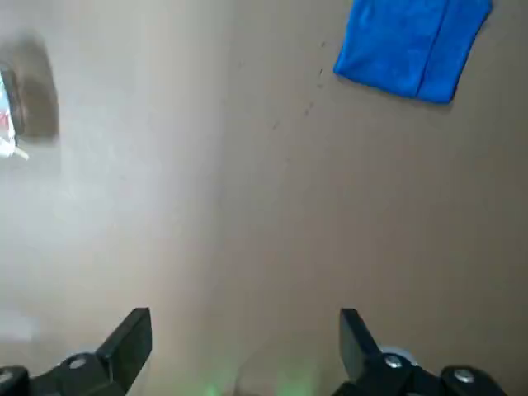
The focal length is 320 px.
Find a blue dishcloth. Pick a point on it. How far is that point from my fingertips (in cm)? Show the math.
Where the fingertips would meet: pixel (247, 311), depth: about 15.6 cm
Blue dishcloth: pixel (406, 49), depth: about 43.4 cm
Forward = object depth - fingertip depth = 43.4 - 15.6 = 27.8 cm
Right of the fingertips: about 20.2 cm
Down from the fingertips: about -26.1 cm
Total distance = sqrt(forward^2 + right^2 + down^2) = sqrt(27.8^2 + 20.2^2 + (-26.1)^2) = 43.2 cm
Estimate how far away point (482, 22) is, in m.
0.426
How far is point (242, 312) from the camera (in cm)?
58.5
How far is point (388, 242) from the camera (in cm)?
53.0
